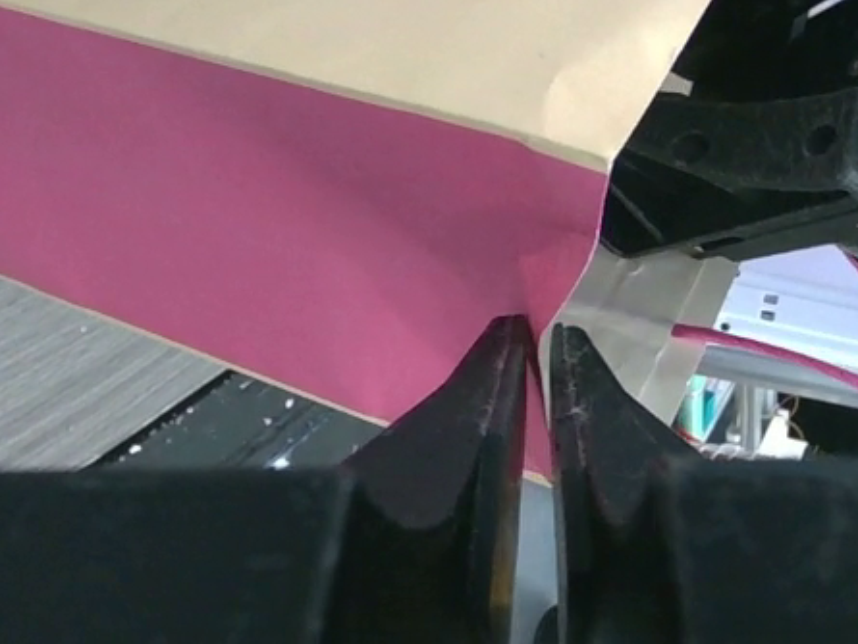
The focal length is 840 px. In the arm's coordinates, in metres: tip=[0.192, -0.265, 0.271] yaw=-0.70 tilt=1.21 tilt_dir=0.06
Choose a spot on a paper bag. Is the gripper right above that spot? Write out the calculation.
Paper bag: pixel (238, 101)
Going straight down, the gripper lands at: (285, 295)
Gap right in the image ≈ -0.031 m
Gap up in the image ≈ 0.041 m
Image right, in the arm's axes = (cos(yaw), sin(yaw)) = (cos(-0.70), sin(-0.70)) = (0.765, -0.644)
Image up, in the arm's axes = (-sin(yaw), cos(yaw)) = (0.644, 0.765)
Move = gap right · image right + gap up · image up = -0.031 · (0.765, -0.644) + 0.041 · (0.644, 0.765) = (0.003, 0.051) m
Goal = tip + move = (0.192, -0.265) + (0.003, 0.051) = (0.195, -0.214) m
Distance to move = √(0.003² + 0.051²) = 0.051 m
Lined up (within 0.02 m)? 0.051 ≥ 0.02, so no
